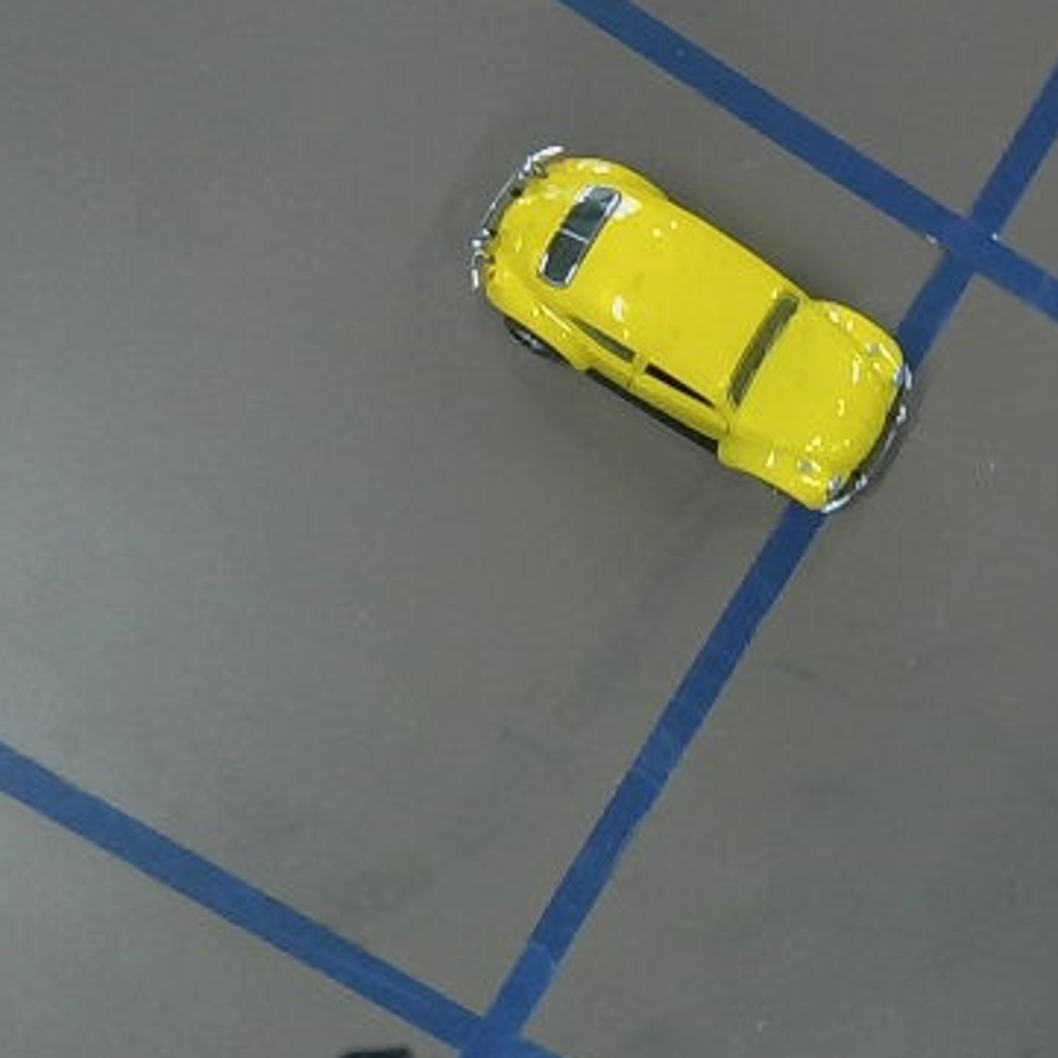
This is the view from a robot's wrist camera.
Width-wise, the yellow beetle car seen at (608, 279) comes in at 0.05m.
